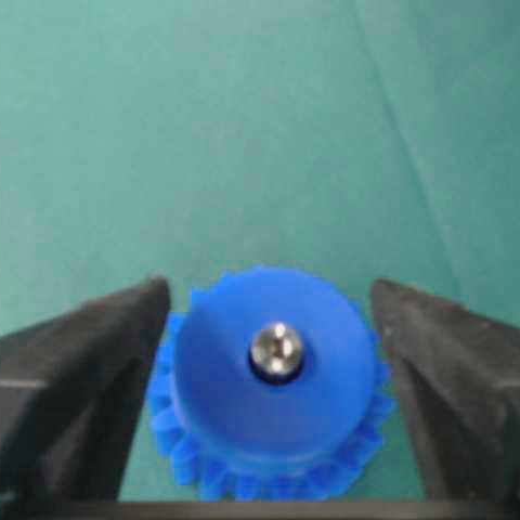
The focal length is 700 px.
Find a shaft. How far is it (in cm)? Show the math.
Position in the image: (276, 347)
Edge pixels: (255, 375), (297, 333)
Apparent size = √((297 - 255)² + (375 - 333)²) = 59 px
Physical size ≈ 1.4 cm
Depth = focal length · physical size / apparent size = 700 · 1.4 / 59 = 16.6 cm
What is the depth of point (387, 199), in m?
0.245
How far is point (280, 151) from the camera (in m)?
0.250
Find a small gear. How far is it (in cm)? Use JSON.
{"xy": [273, 379], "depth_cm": 16.2}
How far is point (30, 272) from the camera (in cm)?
22.1
